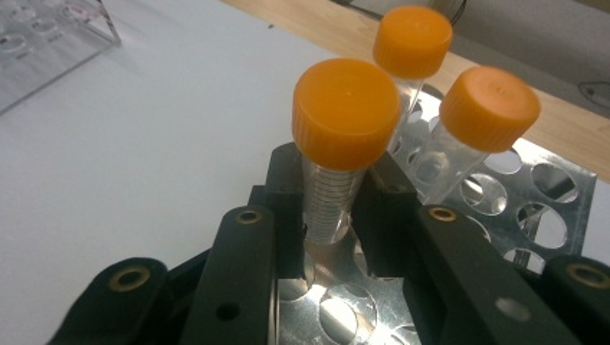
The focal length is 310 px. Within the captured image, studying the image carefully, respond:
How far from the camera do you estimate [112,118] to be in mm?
224

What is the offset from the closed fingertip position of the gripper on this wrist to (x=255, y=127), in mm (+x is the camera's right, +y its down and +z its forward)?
(-45, -42, 117)

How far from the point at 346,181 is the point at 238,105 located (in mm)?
187

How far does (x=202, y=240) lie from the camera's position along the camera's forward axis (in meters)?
0.183

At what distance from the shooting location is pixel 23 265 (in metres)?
0.170

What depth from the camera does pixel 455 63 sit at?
31.1cm

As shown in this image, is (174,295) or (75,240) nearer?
(174,295)

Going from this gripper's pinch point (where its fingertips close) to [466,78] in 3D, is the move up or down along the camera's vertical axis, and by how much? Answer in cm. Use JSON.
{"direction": "up", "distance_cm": 3.2}

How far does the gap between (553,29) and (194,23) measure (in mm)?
1925

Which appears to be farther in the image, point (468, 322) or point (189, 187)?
point (189, 187)

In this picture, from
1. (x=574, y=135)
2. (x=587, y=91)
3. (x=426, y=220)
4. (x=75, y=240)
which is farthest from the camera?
(x=587, y=91)

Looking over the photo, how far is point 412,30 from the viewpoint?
0.290ft

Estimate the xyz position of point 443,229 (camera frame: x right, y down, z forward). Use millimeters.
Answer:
(30, 12, 68)

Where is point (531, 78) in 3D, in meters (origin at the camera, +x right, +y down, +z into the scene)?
(0.978, -0.409, 1.329)

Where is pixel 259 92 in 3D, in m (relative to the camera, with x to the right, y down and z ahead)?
(-0.035, -0.064, 0.247)

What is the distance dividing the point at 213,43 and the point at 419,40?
0.754 feet

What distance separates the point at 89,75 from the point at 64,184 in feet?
0.324

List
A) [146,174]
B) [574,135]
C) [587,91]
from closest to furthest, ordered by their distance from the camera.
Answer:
[146,174] → [574,135] → [587,91]

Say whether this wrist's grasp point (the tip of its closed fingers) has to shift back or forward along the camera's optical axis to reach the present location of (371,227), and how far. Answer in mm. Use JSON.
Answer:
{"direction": "back", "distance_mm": 31}

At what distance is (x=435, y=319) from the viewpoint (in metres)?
0.064

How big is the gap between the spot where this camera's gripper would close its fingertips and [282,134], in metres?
0.123

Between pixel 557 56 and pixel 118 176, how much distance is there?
6.087ft

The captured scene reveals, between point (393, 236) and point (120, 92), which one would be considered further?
point (120, 92)

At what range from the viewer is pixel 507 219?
120mm

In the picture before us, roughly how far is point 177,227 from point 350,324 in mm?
127

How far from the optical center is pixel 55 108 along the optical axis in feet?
0.738

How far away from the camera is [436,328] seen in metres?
0.064
